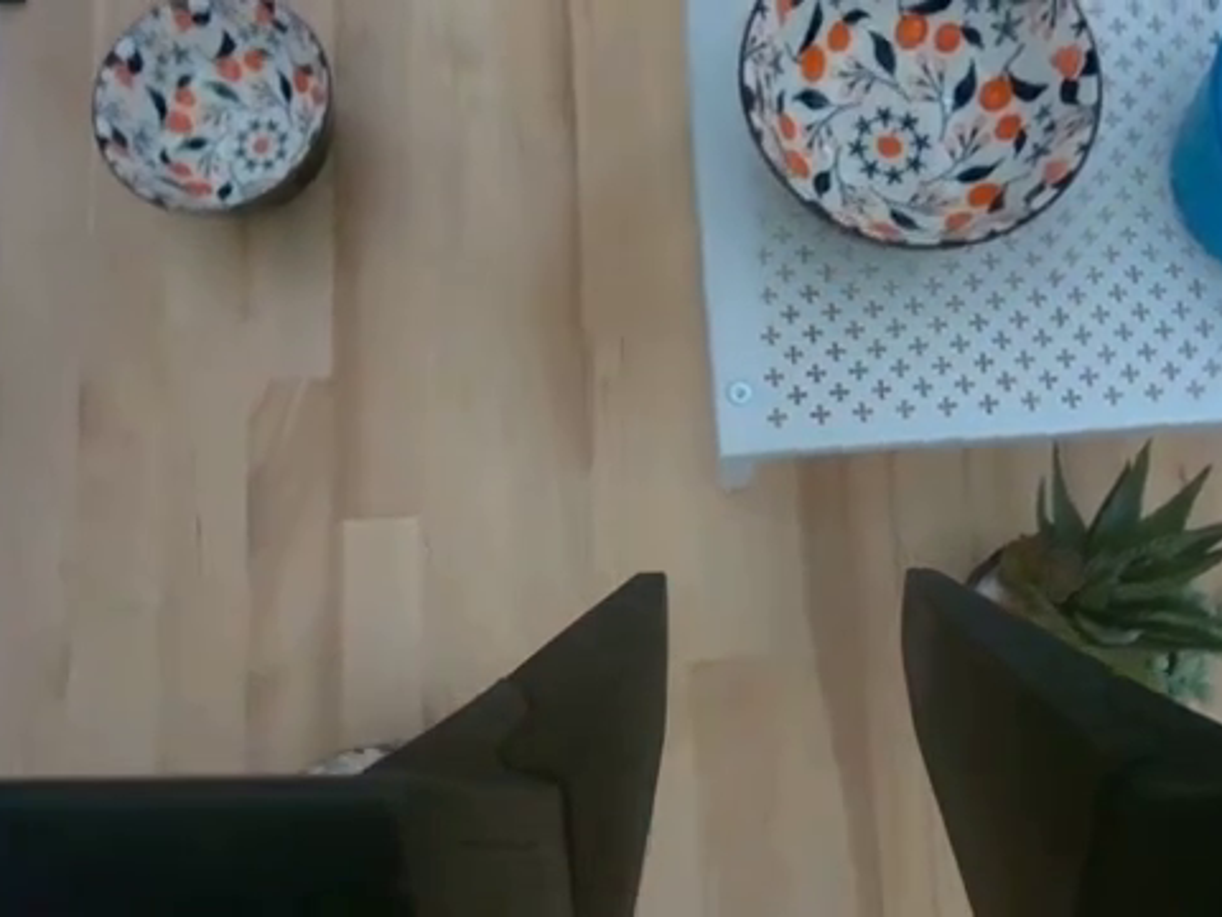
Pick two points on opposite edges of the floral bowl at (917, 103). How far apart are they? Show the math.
True size ~ 11.5 cm
Edge pixels: (749, 124), (1098, 124)
Apparent size = 1098 - 749 = 349 px
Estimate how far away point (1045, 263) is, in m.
0.32
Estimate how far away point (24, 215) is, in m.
0.46
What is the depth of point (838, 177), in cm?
31.4
